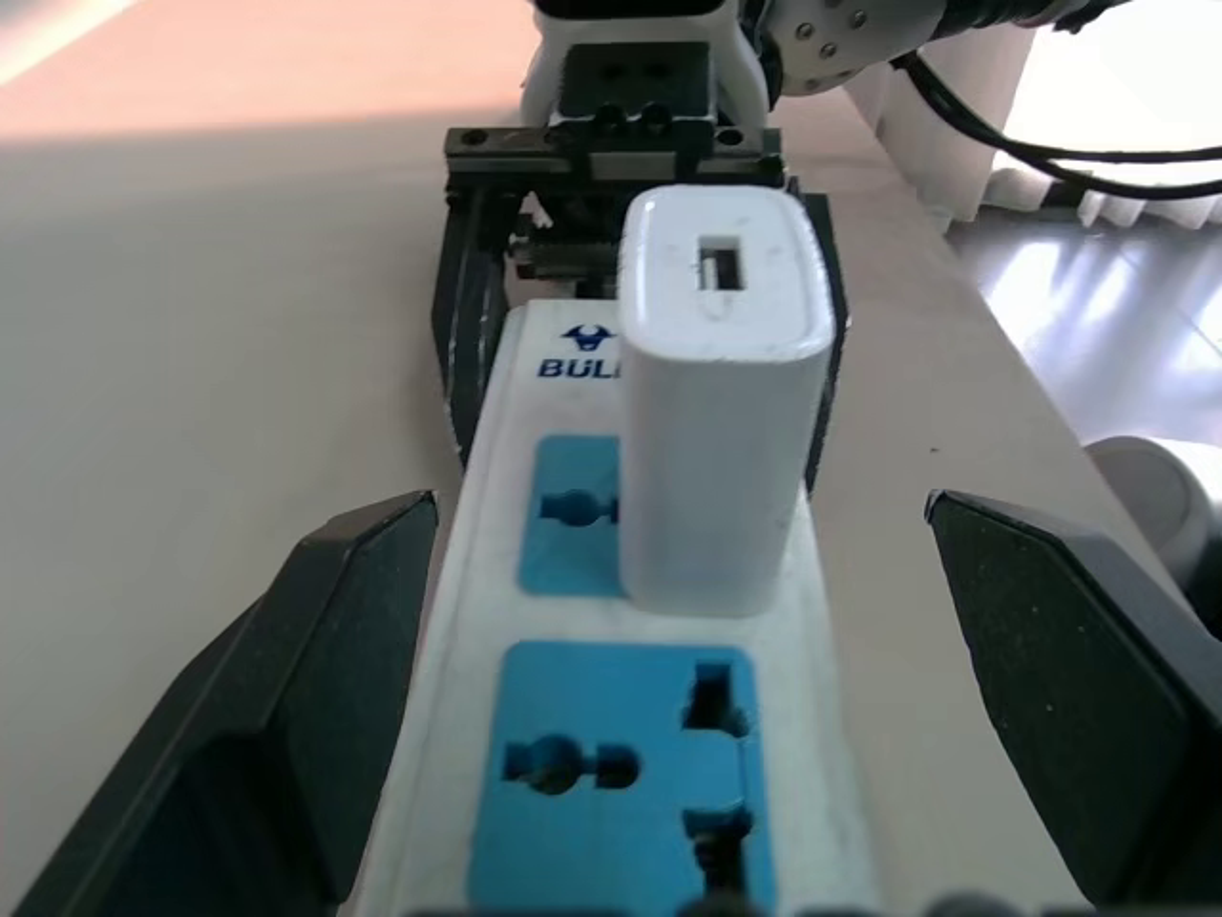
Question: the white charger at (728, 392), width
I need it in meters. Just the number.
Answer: 0.021

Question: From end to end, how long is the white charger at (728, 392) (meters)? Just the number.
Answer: 0.056

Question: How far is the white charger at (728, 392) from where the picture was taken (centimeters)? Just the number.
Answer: 7.8

